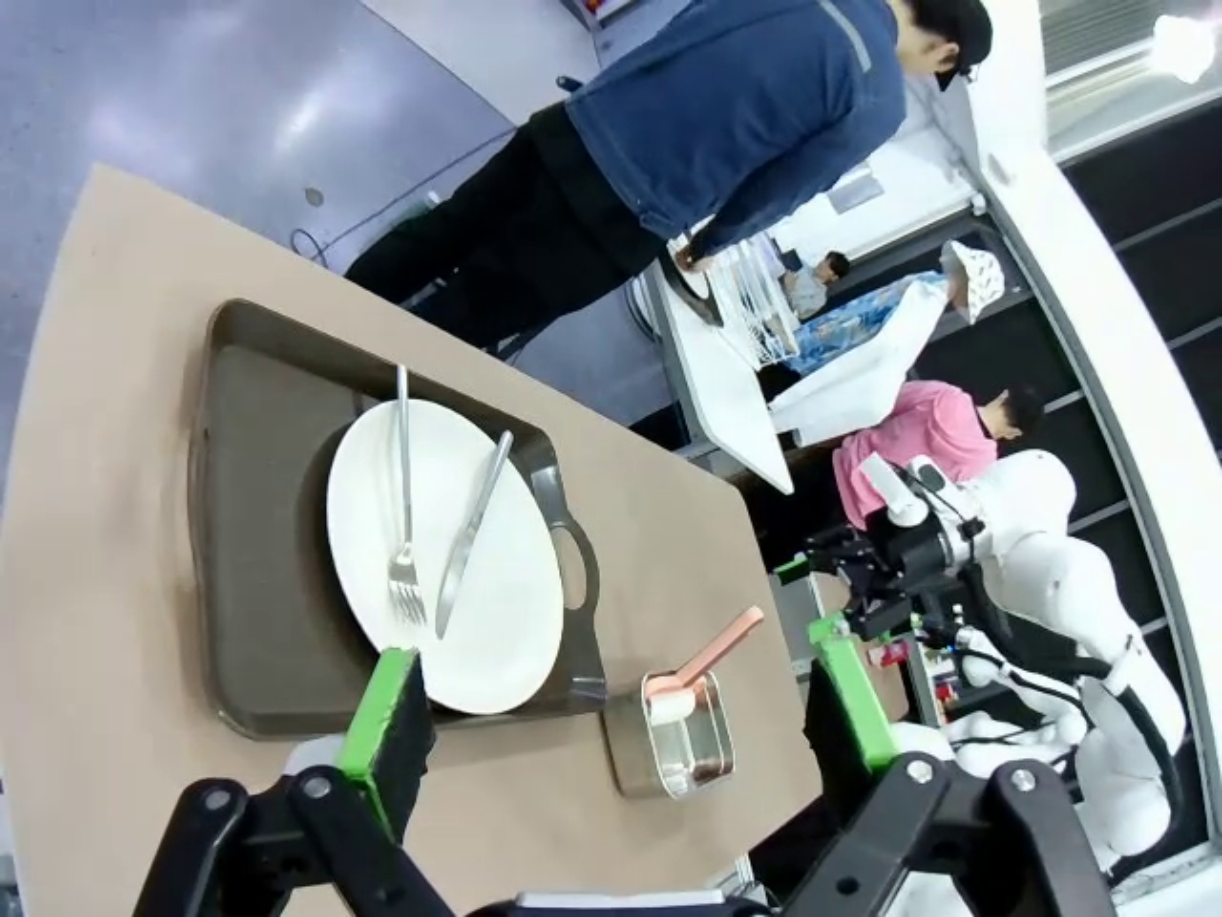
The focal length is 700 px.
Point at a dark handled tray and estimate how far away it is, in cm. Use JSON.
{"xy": [291, 658], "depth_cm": 38.3}
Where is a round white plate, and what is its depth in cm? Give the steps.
Position in the image: (493, 658)
Edge pixels: (370, 409), (517, 703)
Apparent size = √((517 − 370)² + (703 − 409)²) = 329 px
Real size ≈ 25.1 cm
Distance = focal length × real size ÷ apparent size = 700 × 25.1 ÷ 329 = 53.4 cm
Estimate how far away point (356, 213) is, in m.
1.94
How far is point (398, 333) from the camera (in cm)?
60.0
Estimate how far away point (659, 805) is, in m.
0.66
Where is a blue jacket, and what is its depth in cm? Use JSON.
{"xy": [736, 115], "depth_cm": 99.7}
